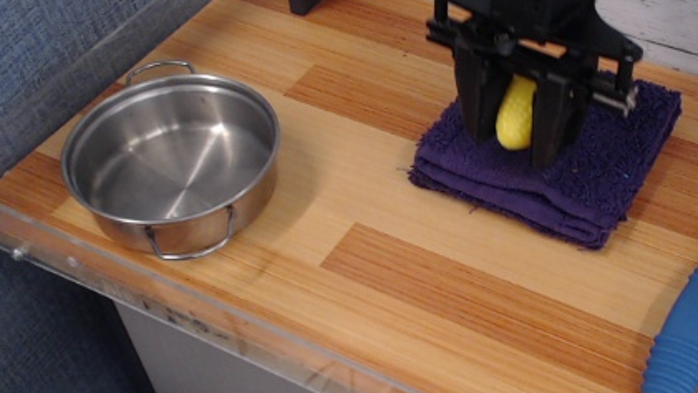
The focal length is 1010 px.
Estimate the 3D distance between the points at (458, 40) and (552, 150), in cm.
6.3
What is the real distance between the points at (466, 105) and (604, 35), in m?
0.075
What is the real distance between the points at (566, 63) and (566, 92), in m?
0.013
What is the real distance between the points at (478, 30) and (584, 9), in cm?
4.7
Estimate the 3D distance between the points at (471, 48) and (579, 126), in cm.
6.1
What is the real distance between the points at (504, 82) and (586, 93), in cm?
5.5
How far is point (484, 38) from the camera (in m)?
0.441
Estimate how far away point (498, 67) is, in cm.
45.3
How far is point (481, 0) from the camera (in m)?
0.432
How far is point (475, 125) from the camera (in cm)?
45.9
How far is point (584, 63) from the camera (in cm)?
41.6
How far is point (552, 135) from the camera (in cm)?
43.3
